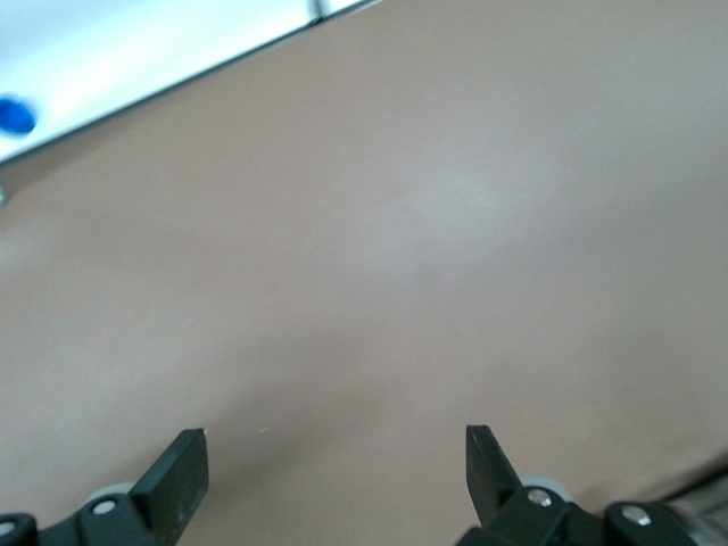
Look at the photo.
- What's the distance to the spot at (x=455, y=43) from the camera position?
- 0.51 m
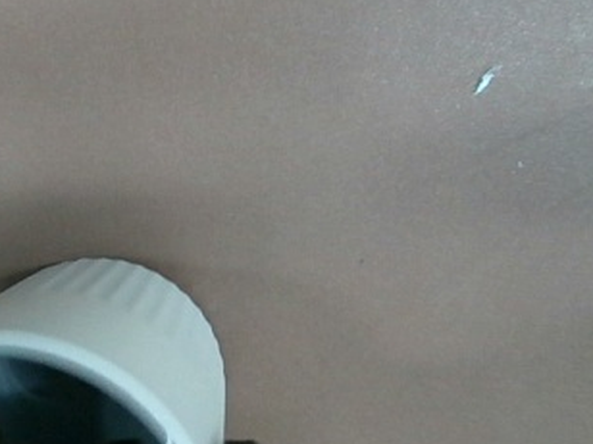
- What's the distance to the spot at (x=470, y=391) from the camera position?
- 0.23 m
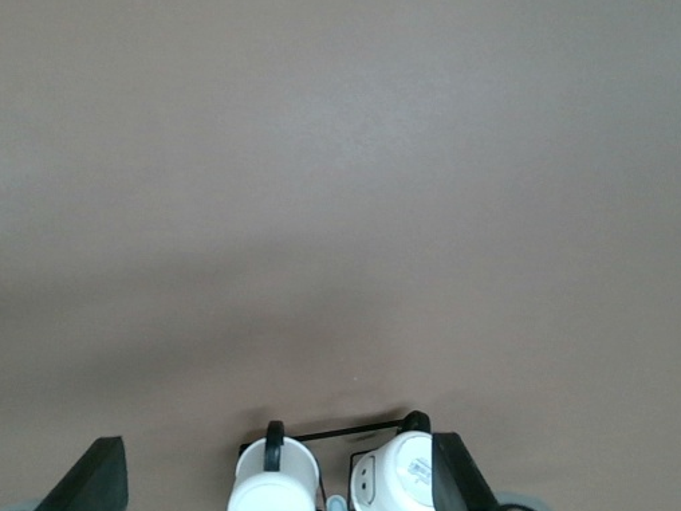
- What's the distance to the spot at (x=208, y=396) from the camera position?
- 0.64 m
